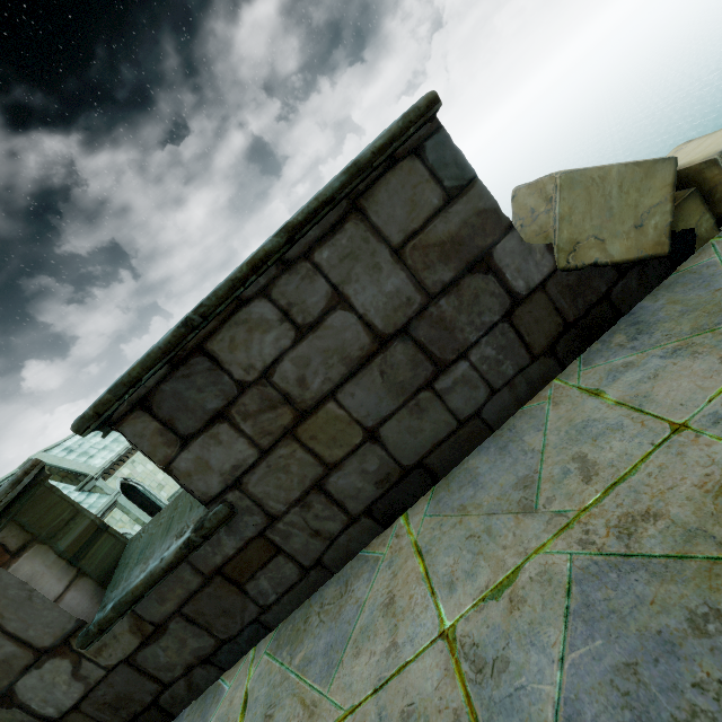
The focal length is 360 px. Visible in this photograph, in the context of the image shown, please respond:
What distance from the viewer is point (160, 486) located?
960 inches

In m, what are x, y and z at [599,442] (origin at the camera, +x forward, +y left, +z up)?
(1.59, -1.05, -0.36)

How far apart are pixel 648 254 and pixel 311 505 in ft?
7.75

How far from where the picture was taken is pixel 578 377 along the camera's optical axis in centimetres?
200

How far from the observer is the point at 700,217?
207 cm

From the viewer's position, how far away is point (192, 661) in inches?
84.4

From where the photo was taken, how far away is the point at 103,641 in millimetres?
2059

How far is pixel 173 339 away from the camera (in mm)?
1763

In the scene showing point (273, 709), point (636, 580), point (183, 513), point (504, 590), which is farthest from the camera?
point (183, 513)

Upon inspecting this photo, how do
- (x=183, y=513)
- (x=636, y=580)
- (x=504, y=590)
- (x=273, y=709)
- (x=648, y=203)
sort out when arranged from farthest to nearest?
(x=183, y=513), (x=648, y=203), (x=273, y=709), (x=504, y=590), (x=636, y=580)

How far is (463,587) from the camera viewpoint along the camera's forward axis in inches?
60.0

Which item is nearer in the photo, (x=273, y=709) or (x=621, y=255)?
(x=273, y=709)

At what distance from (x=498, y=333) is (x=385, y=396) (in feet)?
2.38

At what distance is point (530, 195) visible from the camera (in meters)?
2.14

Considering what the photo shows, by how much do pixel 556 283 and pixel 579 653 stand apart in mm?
1669

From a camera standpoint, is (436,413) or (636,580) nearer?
(636,580)

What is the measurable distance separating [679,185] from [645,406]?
4.84ft

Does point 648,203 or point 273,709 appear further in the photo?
point 648,203

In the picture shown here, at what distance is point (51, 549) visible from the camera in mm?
2117

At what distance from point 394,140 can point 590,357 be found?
1579mm

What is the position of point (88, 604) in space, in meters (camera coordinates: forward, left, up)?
(2.07, 1.56, -1.39)

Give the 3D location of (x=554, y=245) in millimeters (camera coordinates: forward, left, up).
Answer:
(1985, -1064, 636)

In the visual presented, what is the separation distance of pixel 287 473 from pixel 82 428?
103cm
